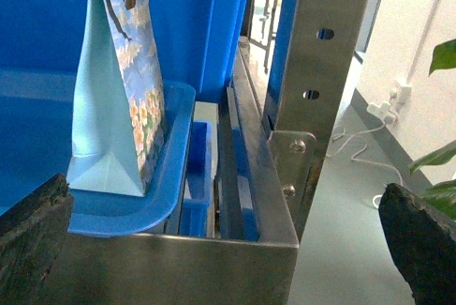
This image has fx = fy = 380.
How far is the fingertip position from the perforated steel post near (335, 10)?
20.2 centimetres
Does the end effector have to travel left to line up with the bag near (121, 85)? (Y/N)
Y
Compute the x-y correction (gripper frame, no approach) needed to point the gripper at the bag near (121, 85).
left 5.5 centimetres, down 3.8 centimetres
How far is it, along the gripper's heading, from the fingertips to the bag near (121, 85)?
13.4 centimetres
